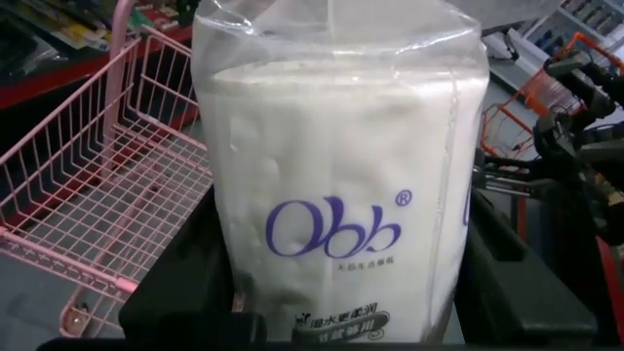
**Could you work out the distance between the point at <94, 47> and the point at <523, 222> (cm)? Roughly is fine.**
233 centimetres

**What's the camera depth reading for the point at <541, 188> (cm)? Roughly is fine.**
128 centimetres

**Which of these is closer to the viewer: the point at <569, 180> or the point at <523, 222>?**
the point at <569, 180>

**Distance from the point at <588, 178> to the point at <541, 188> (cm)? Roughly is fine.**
23 centimetres

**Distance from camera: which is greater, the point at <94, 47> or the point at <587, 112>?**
the point at <587, 112>

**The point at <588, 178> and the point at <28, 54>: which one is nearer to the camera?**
the point at <28, 54>

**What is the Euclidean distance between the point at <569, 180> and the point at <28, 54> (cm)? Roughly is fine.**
170 centimetres

